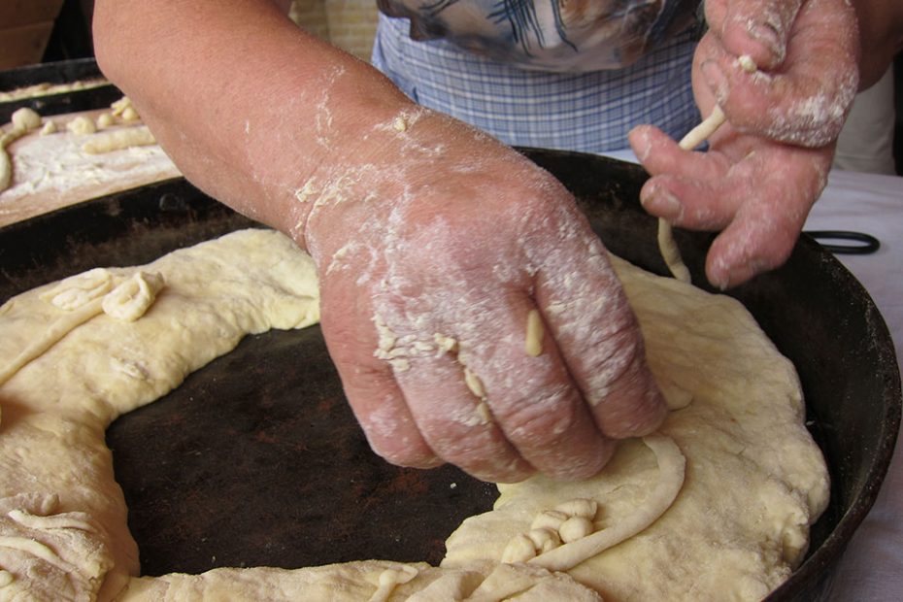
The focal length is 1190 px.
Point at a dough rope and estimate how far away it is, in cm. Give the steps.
Pixel: (689, 146)
Edge pixels: (668, 268), (740, 56)
Size in pixels = √((740 - 668)² + (268 - 56)²) = 224 px
Real size ≈ 10.5 cm
Depth = focal length × real size / size in pixels = 1190 × 10.5 / 224 = 55.8 cm
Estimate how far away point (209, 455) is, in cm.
61.7
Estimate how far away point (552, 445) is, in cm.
48.3
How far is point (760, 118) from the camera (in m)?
0.520
